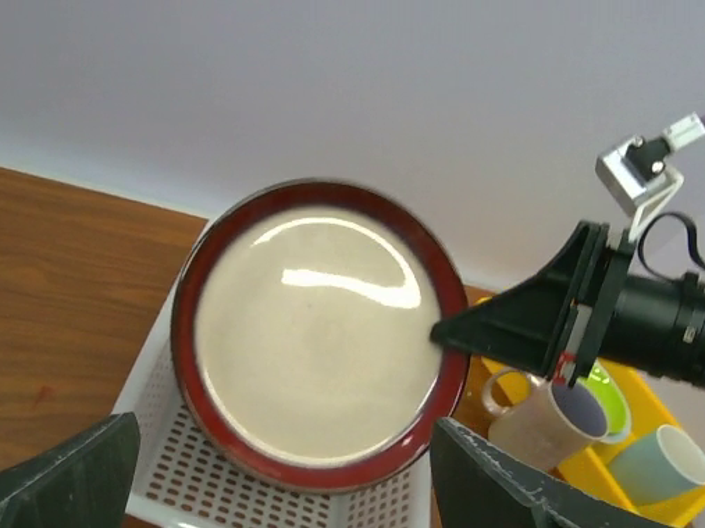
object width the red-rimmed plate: 17.6 cm
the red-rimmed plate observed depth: 36.5 cm
